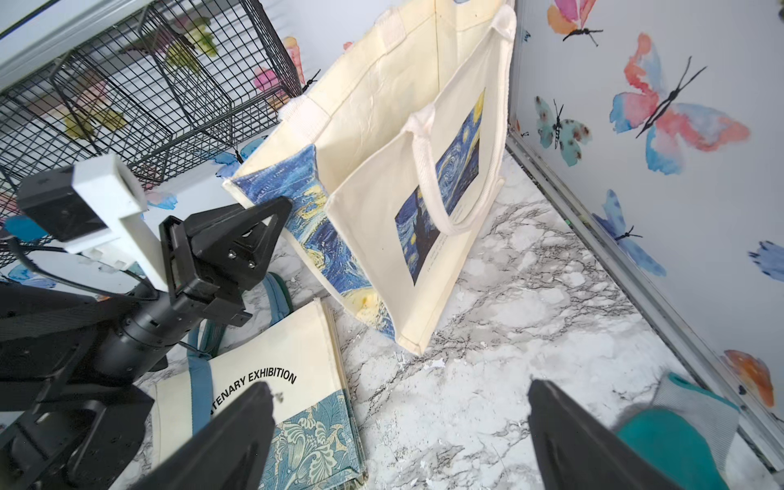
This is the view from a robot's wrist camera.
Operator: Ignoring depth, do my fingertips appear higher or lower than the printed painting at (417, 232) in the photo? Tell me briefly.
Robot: The fingertips are lower in the photo.
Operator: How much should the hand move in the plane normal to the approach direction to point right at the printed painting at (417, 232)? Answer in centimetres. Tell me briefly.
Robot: Move 2.4cm right and 3.9cm down.
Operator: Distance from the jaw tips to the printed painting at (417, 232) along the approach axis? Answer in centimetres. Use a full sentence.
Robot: To be level with the printed painting at (417, 232), the gripper must still advance 21.8cm.
